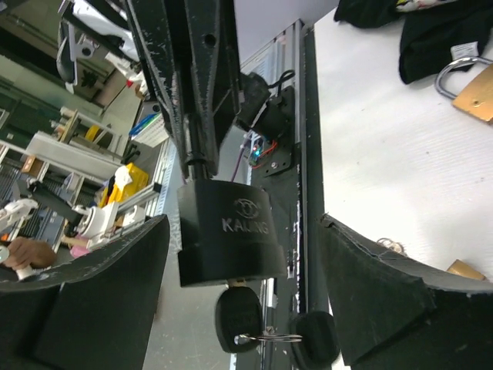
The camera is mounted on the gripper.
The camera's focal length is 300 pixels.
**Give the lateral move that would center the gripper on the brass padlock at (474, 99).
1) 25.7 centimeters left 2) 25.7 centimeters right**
2

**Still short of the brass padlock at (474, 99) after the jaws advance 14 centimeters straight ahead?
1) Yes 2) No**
1

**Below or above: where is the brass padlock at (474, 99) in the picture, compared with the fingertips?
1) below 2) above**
2

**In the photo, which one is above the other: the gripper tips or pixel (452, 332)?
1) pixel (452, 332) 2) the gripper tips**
2

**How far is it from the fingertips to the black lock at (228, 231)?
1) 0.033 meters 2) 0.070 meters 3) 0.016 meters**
3

